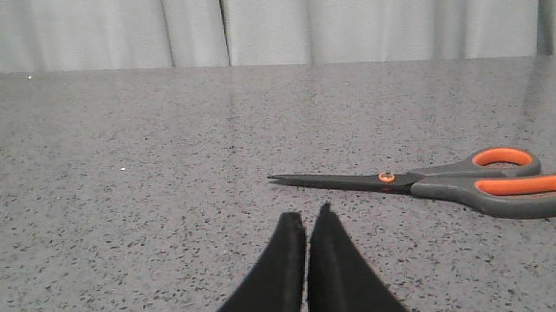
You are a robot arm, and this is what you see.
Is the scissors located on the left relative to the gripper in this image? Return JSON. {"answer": false}
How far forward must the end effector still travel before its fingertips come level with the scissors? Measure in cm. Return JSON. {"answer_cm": 17.2}
